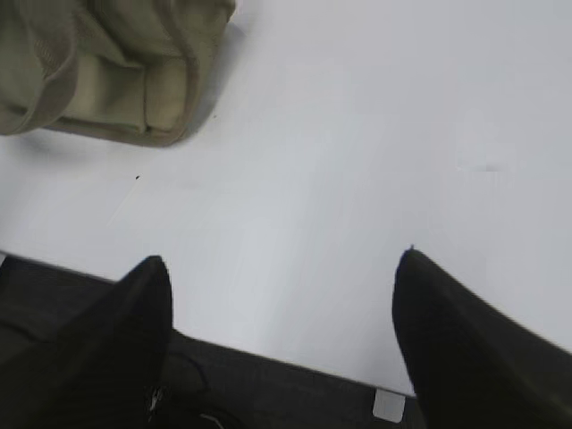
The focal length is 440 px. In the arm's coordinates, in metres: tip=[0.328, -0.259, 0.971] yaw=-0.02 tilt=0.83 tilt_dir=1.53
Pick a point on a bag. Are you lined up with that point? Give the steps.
Bag: at (108, 63)
Where the gripper would land if lowered vertically: (272, 344)
Offset right in the picture ≈ -0.110 m
Offset up in the picture ≈ 0.176 m
Picture right, in the arm's axes = (cos(yaw), sin(yaw)) = (cos(-0.02), sin(-0.02)) = (1.000, -0.020)
Picture up, in the arm's axes = (-sin(yaw), cos(yaw)) = (0.020, 1.000)
Move = offset right × picture right + offset up × picture up = -0.110 × (1.000, -0.020) + 0.176 × (0.020, 1.000) = (-0.106, 0.178) m
Goal = tip + move = (0.328, -0.259) + (-0.106, 0.178) = (0.222, -0.081) m
Distance to move = √((-0.106)² + 0.178²) = 0.207 m
Lined up (within 0.02 m)? 0.207 ≥ 0.02, so no
